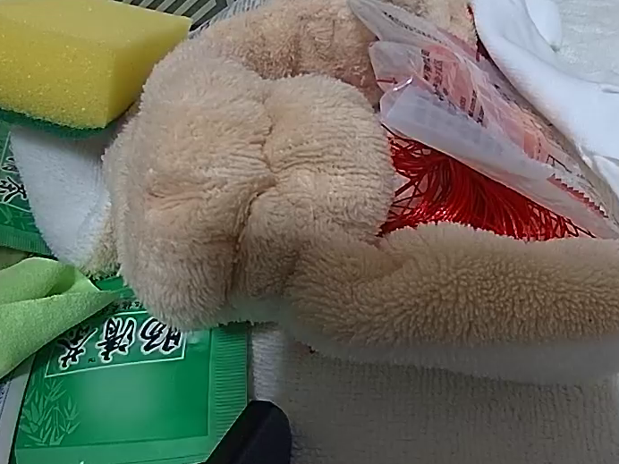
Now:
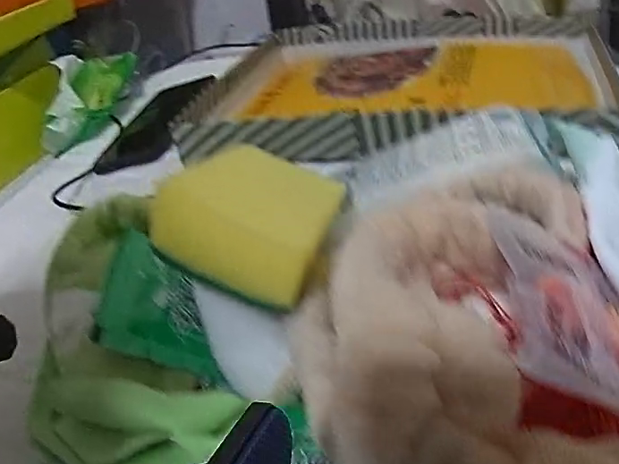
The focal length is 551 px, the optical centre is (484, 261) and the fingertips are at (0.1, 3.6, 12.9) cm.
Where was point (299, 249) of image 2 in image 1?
[110, 47]
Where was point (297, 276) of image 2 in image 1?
[109, 83]
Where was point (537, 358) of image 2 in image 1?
[410, 109]
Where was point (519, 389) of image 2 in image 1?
[386, 166]
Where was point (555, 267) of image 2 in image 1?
[434, 40]
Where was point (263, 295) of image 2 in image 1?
[70, 114]
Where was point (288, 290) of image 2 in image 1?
[97, 99]
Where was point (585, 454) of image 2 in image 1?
[491, 240]
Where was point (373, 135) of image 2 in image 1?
out of view
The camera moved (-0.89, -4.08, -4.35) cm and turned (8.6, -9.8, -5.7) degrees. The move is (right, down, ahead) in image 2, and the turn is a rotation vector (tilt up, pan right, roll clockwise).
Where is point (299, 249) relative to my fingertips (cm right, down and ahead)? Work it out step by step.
Match in image 1: (110, 47)
Lens distortion: too large to triangulate
Estimated depth ≈ 17.5 cm
Right of the camera ≈ -6.1 cm
Down from the camera ≈ -0.4 cm
From the fingertips = (right, down, depth) - fingertips = (-6.1, -0.4, 17.5) - (0.1, 3.6, 12.9) = (-6.2, -4.0, 4.6) cm
Between the fingers? no
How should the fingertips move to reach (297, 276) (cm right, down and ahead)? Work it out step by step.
Match in image 1: (109, 83)
Lens distortion: too large to triangulate
Estimated depth ≈ 17.5 cm
Right of the camera ≈ -6.2 cm
Down from the camera ≈ 0.5 cm
From the fingertips = (right, down, depth) - fingertips = (-6.2, 0.5, 17.5) - (0.1, 3.6, 12.9) = (-6.3, -3.1, 4.6) cm
Between the fingers? no
